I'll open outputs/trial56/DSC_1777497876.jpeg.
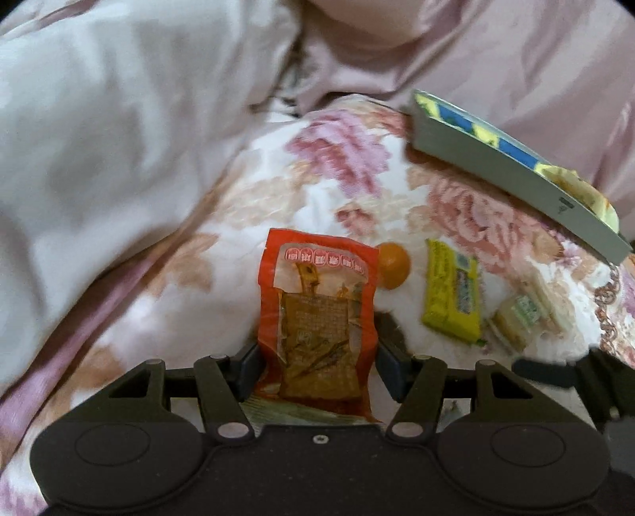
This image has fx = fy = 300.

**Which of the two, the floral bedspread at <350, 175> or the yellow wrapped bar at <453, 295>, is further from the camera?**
the floral bedspread

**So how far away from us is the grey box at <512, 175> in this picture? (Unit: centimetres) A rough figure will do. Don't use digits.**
twenty-four centimetres

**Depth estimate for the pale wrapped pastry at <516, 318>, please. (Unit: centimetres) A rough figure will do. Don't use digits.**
twenty-one centimetres

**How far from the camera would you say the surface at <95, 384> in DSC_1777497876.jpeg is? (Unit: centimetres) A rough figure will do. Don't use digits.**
twelve centimetres

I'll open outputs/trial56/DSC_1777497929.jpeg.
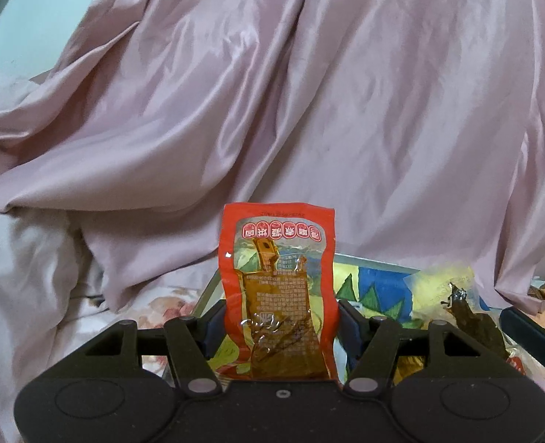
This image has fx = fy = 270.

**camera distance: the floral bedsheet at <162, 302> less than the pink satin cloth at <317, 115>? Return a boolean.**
true

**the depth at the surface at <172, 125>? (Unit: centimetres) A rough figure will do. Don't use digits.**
twenty-five centimetres

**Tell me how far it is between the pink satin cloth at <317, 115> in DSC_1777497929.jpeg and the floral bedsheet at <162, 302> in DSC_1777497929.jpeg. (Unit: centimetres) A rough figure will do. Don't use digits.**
thirty-six centimetres

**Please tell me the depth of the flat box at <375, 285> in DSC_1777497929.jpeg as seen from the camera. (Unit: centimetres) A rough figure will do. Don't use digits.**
thirty-six centimetres

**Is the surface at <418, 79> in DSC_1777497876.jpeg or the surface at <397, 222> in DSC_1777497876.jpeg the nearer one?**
the surface at <397, 222> in DSC_1777497876.jpeg

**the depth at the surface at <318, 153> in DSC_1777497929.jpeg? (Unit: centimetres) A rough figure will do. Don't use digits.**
forty-four centimetres

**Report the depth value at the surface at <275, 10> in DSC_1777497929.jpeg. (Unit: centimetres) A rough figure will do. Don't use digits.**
twenty-nine centimetres

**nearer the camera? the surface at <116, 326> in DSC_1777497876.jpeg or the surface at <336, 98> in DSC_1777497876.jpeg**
the surface at <116, 326> in DSC_1777497876.jpeg

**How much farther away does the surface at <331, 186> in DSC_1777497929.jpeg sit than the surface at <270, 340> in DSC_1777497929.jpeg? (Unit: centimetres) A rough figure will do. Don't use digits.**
thirty-three centimetres

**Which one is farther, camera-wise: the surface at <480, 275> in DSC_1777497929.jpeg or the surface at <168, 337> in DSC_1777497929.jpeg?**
the surface at <480, 275> in DSC_1777497929.jpeg

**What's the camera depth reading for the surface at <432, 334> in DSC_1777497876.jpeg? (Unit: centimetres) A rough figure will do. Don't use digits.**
twenty-one centimetres

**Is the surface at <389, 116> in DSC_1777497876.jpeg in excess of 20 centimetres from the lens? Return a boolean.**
true

